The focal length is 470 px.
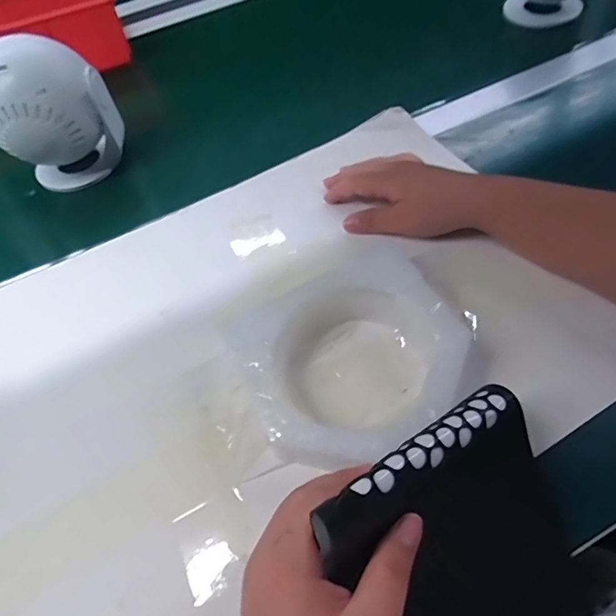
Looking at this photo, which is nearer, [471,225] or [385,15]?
[471,225]

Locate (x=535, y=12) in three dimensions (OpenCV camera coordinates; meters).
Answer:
(0.282, -0.367, 0.585)

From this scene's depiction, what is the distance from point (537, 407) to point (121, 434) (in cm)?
28.8

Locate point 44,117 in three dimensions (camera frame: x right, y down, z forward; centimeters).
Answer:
(-23.7, -17.2, 42.3)

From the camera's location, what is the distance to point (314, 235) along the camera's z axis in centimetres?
41.5

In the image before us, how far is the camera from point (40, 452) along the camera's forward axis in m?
0.333

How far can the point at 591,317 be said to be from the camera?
345 mm

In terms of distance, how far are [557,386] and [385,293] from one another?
5.27 inches

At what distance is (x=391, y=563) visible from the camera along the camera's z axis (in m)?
0.217

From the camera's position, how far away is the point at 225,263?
1.366 ft

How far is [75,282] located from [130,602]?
26.4 cm

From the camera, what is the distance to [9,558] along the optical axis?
290 millimetres

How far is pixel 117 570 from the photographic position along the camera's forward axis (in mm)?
280

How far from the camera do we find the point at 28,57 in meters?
0.414

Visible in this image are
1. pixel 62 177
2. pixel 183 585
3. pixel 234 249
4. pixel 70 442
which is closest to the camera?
pixel 183 585

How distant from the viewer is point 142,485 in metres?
0.311

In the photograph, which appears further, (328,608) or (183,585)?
(183,585)

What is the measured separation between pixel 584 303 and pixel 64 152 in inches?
18.81

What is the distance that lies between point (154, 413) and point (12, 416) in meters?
0.108

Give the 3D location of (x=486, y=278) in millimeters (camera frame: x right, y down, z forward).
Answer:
(139, -23, 366)

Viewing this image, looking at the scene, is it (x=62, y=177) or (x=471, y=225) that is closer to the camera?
(x=471, y=225)

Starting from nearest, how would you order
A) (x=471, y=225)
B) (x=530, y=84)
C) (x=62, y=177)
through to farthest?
(x=471, y=225)
(x=62, y=177)
(x=530, y=84)

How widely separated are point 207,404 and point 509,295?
239 millimetres
